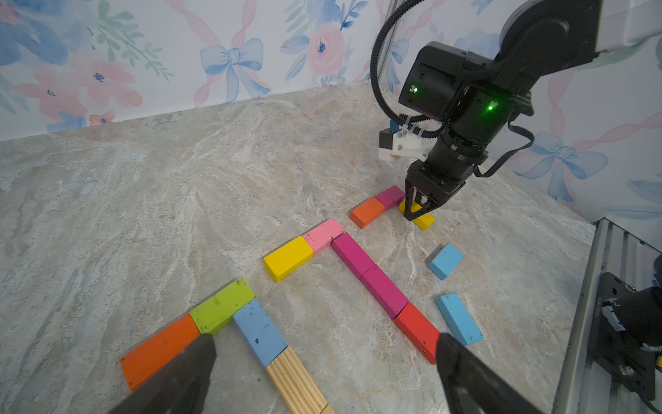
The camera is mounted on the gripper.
How far is the point at <233, 301> from where the picture was taken? (in cm)

25.4 centimetres

Distance from camera: which is greater, the point at <120, 321> or the end magenta block at <390, 196>?

the end magenta block at <390, 196>

distance camera the point at <536, 301>
(in cm)

35.6 centimetres

distance camera the gripped yellow block at <425, 221>
(in cm)

39.7 centimetres

From where this photo was taken, how far away is the point at <74, 63>? (in cm)

35.5 centimetres

How far back from the lens is the point at <137, 107>? (in cm)

43.9 centimetres

Who is nearer to the camera, the point at <407, 219> or the point at <385, 117>?

the point at <407, 219>

Determine the distance from the point at <233, 301> to the end magenta block at <390, 196>. (in cm)

29.7 centimetres

